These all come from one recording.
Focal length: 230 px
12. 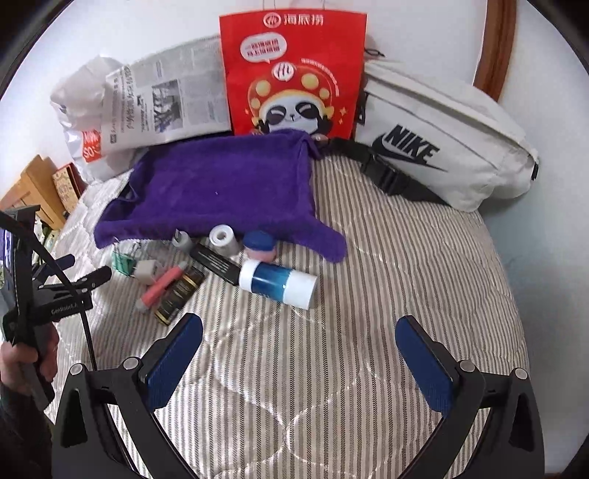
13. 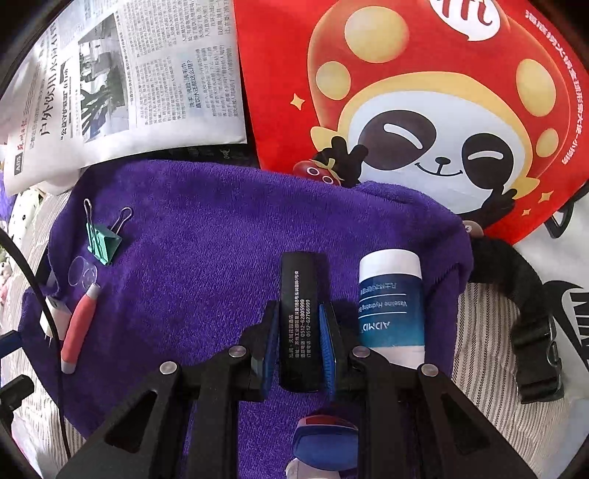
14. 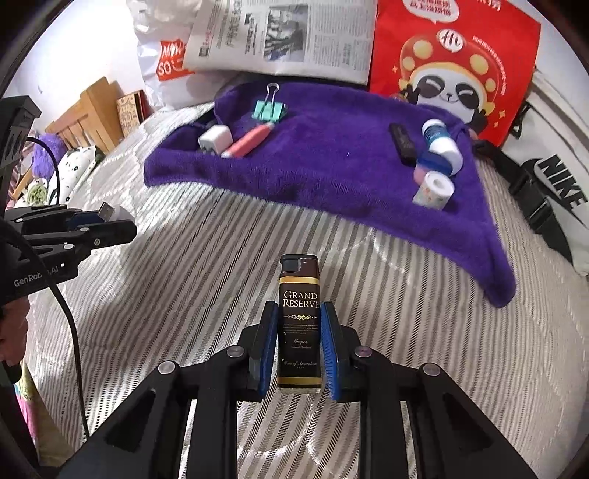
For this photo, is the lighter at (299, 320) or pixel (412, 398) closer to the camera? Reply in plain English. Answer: The lighter at (299, 320) and pixel (412, 398) differ in depth, and the closer of them is pixel (412, 398).
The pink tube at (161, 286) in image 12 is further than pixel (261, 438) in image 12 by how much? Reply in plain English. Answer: The pink tube at (161, 286) in image 12 is more remote from the camera than pixel (261, 438) in image 12 by 0.078 meters.
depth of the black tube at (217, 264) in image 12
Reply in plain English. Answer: In camera coordinates, the black tube at (217, 264) in image 12 has a depth of 0.252 meters.
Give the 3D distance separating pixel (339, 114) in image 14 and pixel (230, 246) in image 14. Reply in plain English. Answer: The straight-line distance between pixel (339, 114) in image 14 and pixel (230, 246) in image 14 is 0.233 meters.
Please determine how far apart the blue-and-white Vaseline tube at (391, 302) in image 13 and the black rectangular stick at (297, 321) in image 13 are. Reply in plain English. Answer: The blue-and-white Vaseline tube at (391, 302) in image 13 and the black rectangular stick at (297, 321) in image 13 are 0.049 meters apart.
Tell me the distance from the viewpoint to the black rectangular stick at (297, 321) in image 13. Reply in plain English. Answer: The picture puts the black rectangular stick at (297, 321) in image 13 at a depth of 0.116 meters.
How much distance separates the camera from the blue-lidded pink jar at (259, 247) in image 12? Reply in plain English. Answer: Relative to the camera, the blue-lidded pink jar at (259, 247) in image 12 sits at a depth of 0.244 meters.
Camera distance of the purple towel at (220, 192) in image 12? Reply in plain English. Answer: The purple towel at (220, 192) in image 12 is at a depth of 0.331 meters.
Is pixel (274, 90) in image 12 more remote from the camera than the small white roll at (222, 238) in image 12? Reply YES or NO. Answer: YES
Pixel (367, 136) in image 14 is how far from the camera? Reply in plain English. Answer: Seen from the camera, pixel (367, 136) in image 14 lies at a depth of 0.241 meters.
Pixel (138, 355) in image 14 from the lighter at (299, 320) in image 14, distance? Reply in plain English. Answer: The direct distance between pixel (138, 355) in image 14 and the lighter at (299, 320) in image 14 works out to 0.134 meters.
